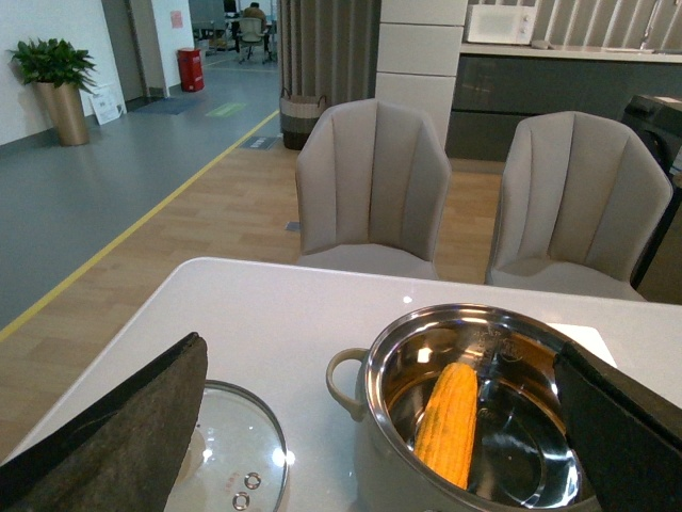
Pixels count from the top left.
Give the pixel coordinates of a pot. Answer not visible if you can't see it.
373,469
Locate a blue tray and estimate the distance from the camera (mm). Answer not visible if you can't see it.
not visible
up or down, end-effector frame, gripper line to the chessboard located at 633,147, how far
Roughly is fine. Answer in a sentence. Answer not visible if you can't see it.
not visible
